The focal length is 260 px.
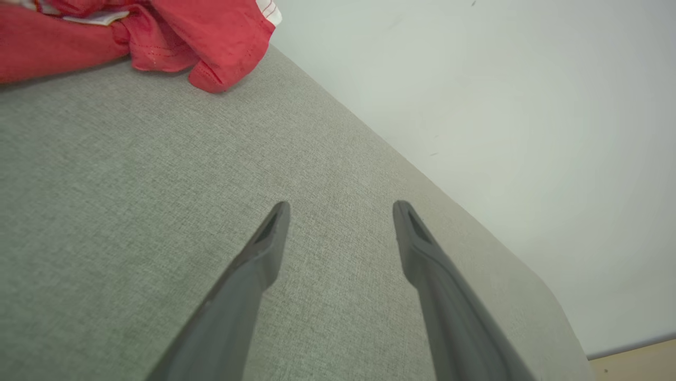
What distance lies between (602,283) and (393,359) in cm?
105.9

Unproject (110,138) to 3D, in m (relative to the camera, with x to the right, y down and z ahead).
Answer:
(-0.139, -0.039, 0.150)

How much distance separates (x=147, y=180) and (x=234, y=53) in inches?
5.10

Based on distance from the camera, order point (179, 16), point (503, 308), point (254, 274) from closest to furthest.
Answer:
point (254, 274), point (179, 16), point (503, 308)

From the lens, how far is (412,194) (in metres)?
0.357

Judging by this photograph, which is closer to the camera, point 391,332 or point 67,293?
point 67,293

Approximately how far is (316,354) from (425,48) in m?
0.578

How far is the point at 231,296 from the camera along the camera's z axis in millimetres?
66

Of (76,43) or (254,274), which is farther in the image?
(76,43)

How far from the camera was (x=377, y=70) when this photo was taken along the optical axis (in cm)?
55.2

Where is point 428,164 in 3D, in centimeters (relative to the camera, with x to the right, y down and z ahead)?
(23.4, -10.0, 66.3)

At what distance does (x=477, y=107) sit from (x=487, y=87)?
0.045 meters

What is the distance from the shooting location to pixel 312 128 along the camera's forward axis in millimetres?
292

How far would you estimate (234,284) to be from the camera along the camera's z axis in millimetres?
69

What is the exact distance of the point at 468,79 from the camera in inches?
21.22

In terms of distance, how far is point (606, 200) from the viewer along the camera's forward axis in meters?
0.649

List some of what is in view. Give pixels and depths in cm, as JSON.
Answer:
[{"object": "garment", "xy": [147, 37], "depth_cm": 17.6}]

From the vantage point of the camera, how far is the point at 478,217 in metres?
0.737
